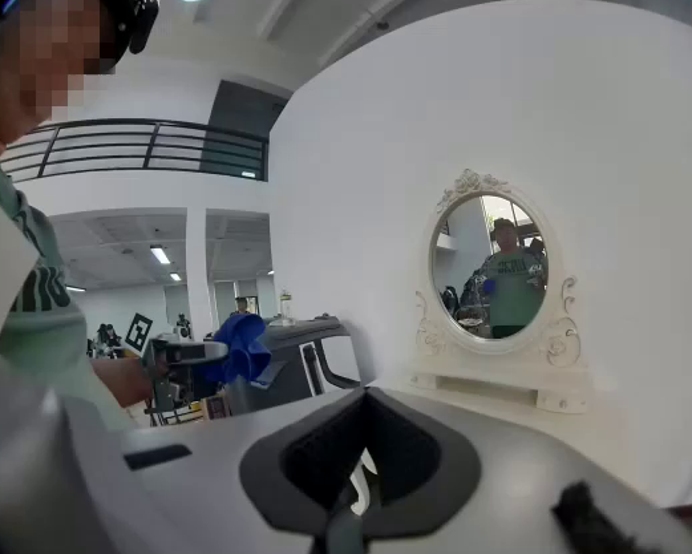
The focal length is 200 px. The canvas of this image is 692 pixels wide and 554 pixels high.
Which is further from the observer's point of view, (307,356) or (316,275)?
(316,275)

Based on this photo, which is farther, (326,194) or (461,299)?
(326,194)

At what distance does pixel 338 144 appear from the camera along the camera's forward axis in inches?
53.85

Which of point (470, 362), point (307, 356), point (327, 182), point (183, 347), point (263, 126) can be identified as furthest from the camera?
point (263, 126)

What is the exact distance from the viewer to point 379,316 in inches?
43.52

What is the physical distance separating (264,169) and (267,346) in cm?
269.8

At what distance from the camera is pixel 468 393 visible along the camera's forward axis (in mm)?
605

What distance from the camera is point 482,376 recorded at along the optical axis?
56.3 cm

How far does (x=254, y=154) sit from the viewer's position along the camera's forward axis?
2606 mm

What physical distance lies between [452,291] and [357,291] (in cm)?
59.2

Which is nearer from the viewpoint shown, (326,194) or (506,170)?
(506,170)

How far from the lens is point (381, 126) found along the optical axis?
103.7cm

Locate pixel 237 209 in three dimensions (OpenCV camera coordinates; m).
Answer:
(-1.337, -0.834, 2.281)

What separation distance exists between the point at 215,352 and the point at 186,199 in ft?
8.303

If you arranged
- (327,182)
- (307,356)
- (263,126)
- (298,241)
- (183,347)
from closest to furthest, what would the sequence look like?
(183,347)
(307,356)
(327,182)
(298,241)
(263,126)

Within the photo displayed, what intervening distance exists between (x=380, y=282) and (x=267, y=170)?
2504mm

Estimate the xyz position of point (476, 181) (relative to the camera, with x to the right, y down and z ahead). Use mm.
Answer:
(479, -369, 628)

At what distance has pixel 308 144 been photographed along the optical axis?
171.2 cm

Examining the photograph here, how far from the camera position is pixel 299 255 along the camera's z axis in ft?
6.045

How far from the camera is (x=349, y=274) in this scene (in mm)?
1295

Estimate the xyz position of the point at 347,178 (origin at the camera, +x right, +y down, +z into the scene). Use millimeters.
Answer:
(1, -665, 1292)

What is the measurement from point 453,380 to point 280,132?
3116 millimetres

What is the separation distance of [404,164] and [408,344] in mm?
931
